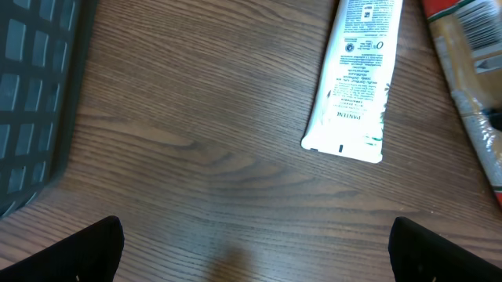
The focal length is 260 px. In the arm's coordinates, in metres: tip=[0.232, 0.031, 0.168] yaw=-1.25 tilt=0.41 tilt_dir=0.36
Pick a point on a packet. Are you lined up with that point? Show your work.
Packet: at (343, 133)
Going straight down, the gripper lands at: (254, 165)
Offset right in the picture: about 0.084 m
Offset up in the picture: about 0.035 m
Picture right, in the arm's axes = (cos(yaw), sin(yaw)) = (cos(-1.25), sin(-1.25)) = (0.315, -0.949)
Picture up, in the arm's axes = (-sin(yaw), cos(yaw)) = (0.949, 0.315)
Move = offset right * picture right + offset up * picture up = 0.084 * (0.315, -0.949) + 0.035 * (0.949, 0.315) = (0.060, -0.069) m
New position = tip + move = (0.232, 0.031) + (0.060, -0.069) = (0.292, -0.038) m
Distance to move = sqrt(0.060^2 + (-0.069)^2) = 0.091 m
Lined up (within 0.02 m)? 0.091 >= 0.02, so no
